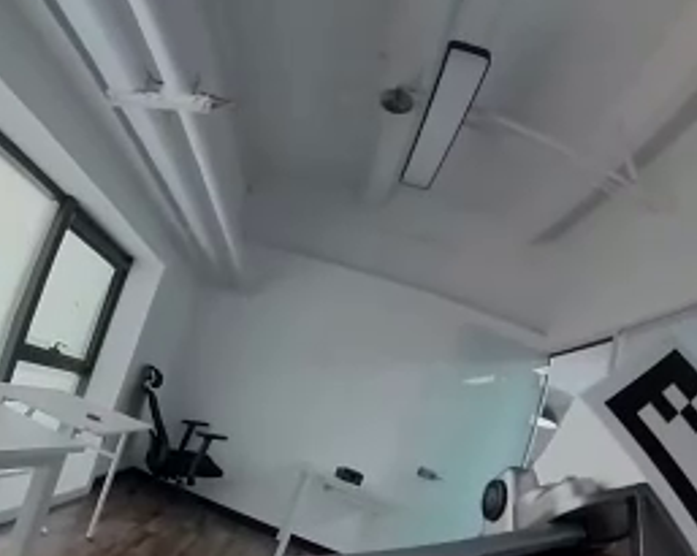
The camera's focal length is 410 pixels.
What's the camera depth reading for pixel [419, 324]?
about 3.73 m

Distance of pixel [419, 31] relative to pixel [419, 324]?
about 2.21 m

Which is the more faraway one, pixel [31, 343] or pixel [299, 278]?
pixel [299, 278]

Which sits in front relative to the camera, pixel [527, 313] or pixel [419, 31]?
pixel [419, 31]

